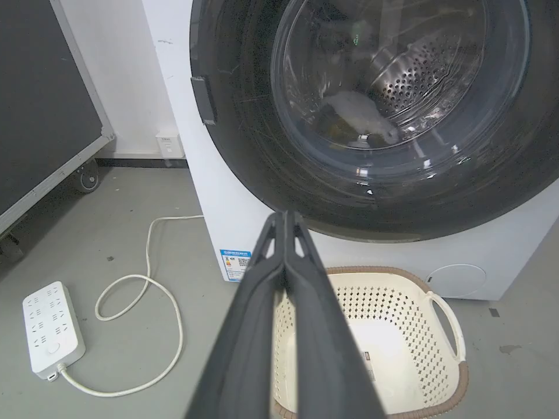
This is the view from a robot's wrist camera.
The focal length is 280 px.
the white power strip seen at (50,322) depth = 62 cm
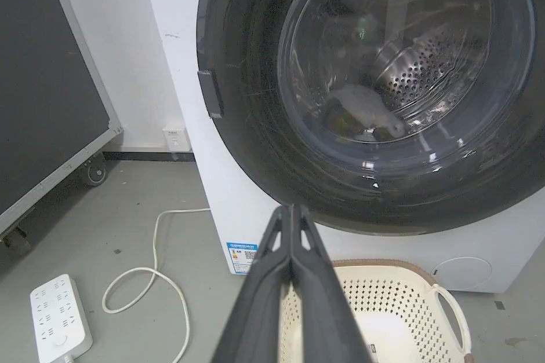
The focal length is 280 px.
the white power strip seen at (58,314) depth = 62 cm
